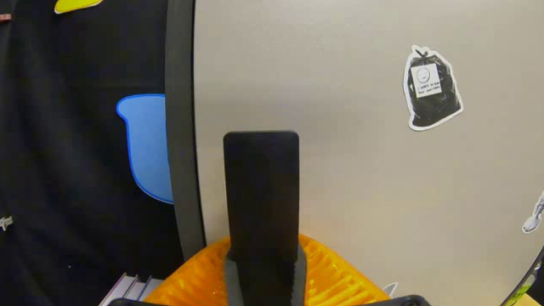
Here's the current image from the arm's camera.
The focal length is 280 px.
Operator: Let me know whether the spot at pixel <505, 85> is farther from the camera than 30 centimetres. True or false?
Robot: False.
Operator: Let me know whether the shoe cabinet door located at <382, 61> is farther from the camera than 5 centimetres. True or false?
Robot: True.
Operator: Let me know whether the spot at pixel <474, 72> is farther from the camera than 6 centimetres. True or false?
Robot: True.
